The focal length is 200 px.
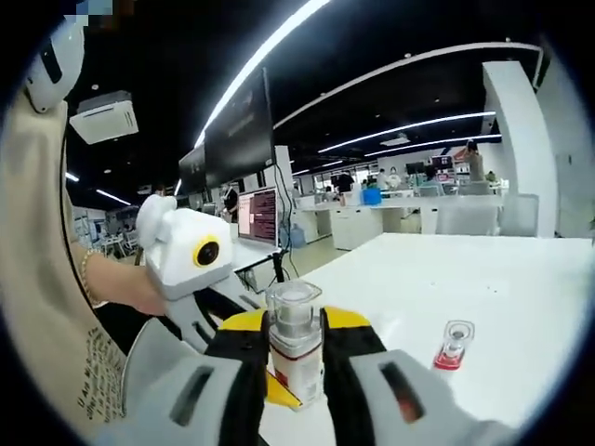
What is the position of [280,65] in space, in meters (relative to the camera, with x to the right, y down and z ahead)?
(-0.199, -2.017, 1.905)

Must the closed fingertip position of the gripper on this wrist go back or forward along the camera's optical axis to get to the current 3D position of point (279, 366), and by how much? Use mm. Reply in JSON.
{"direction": "back", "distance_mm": 24}

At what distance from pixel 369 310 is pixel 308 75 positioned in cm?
289.2

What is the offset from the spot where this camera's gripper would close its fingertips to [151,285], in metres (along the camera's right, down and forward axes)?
(-0.148, 0.004, 0.012)

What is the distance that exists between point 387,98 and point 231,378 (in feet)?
13.174

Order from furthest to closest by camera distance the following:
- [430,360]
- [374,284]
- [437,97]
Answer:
[437,97], [374,284], [430,360]

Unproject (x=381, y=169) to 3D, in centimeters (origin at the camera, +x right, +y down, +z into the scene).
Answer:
(250.6, -154.9, 518.2)

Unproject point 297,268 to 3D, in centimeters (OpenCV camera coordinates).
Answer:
(3.1, 66.4, 274.1)

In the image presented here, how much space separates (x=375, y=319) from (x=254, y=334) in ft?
1.444

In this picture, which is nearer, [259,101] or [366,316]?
[366,316]

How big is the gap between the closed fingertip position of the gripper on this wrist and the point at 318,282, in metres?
0.594

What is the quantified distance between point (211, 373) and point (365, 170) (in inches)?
225.21

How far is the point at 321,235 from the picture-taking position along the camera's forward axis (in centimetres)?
417.7

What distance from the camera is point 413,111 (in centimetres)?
316.0

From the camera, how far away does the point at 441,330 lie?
0.954ft

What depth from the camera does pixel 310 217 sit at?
399.6cm

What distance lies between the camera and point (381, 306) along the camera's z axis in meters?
0.460

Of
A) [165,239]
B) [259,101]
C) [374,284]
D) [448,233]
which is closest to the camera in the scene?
[165,239]

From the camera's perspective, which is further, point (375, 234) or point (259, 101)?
point (375, 234)

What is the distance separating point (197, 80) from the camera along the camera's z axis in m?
1.706

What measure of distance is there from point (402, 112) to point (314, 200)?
2.842 meters

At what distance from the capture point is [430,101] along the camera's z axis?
260.4 centimetres

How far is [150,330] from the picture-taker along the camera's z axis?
41.2cm

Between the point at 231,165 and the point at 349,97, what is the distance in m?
3.147

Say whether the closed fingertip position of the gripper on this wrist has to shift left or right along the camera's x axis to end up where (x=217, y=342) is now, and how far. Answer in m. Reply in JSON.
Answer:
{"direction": "left", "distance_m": 0.046}

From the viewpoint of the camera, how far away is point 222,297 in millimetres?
164

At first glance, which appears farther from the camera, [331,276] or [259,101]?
[331,276]
